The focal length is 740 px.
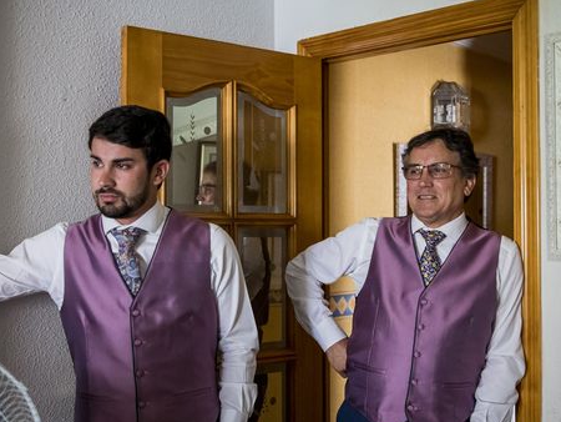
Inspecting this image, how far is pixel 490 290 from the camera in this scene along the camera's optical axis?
2128 mm

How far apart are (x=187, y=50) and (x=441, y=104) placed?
1773 millimetres

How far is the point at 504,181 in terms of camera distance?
421 centimetres

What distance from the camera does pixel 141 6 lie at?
2.55 metres

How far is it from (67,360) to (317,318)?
801mm

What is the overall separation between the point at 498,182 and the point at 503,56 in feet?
2.34

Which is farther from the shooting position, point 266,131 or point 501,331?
point 266,131

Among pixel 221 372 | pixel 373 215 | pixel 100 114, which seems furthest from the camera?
pixel 373 215

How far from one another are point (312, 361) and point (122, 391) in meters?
1.11

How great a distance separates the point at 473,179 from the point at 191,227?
881 millimetres

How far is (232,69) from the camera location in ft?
8.35

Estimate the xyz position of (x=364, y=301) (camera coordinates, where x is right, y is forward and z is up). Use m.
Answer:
(0.26, 2.24, -0.27)

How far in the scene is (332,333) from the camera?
238cm

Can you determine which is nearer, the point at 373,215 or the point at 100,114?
the point at 100,114

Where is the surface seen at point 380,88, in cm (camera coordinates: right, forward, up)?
(47, 349, 58)

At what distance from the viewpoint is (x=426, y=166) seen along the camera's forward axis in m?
2.19

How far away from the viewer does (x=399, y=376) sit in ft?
6.84

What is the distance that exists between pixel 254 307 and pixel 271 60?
2.91 ft

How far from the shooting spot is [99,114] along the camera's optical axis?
7.88 feet

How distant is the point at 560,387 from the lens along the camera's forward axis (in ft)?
7.15

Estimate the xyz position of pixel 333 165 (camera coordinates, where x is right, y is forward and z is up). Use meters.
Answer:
(0.23, 3.23, 0.20)

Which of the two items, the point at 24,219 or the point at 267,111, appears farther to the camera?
the point at 267,111

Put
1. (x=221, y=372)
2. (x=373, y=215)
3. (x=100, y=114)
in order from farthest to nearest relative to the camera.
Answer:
(x=373, y=215), (x=100, y=114), (x=221, y=372)
